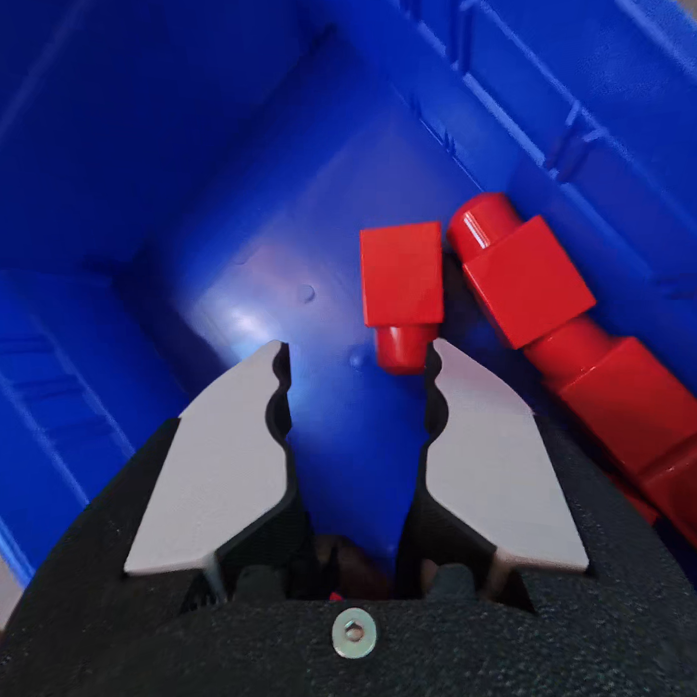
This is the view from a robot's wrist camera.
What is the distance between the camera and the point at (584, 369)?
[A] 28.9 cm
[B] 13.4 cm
[B] 13.4 cm
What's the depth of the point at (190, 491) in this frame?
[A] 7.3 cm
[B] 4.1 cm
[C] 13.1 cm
[A] 7.3 cm
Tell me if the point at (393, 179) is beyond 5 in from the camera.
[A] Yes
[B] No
[A] Yes
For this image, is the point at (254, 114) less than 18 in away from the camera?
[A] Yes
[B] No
[A] Yes
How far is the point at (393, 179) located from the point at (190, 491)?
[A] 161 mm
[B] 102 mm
[A] 161 mm
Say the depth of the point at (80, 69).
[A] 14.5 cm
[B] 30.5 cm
[A] 14.5 cm
